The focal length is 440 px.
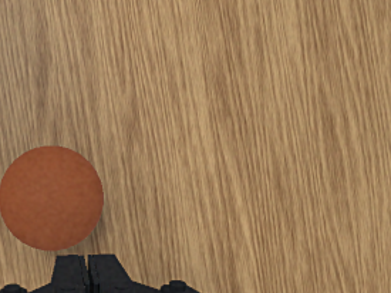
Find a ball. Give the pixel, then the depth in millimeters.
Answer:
[50,198], 191 millimeters

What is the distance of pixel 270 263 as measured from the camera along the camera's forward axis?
288mm

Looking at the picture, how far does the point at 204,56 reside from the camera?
11.10 inches

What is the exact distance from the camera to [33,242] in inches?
7.79

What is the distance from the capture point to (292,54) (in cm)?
30.2

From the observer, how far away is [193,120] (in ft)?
0.909
